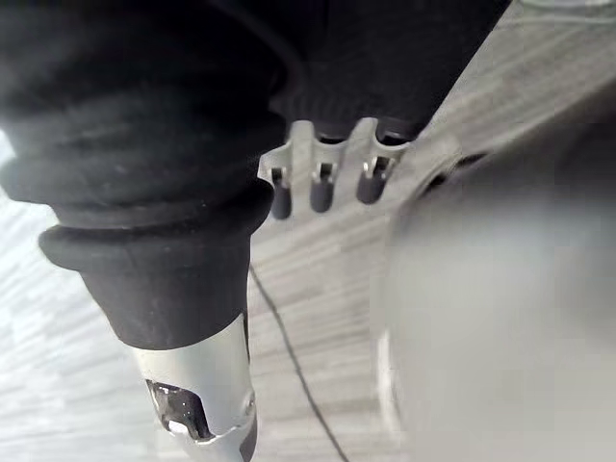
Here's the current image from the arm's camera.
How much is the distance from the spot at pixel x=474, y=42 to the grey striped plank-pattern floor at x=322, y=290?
64.5 cm
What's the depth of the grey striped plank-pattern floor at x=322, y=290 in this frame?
68.7 cm
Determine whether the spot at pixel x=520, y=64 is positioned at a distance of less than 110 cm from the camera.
Yes
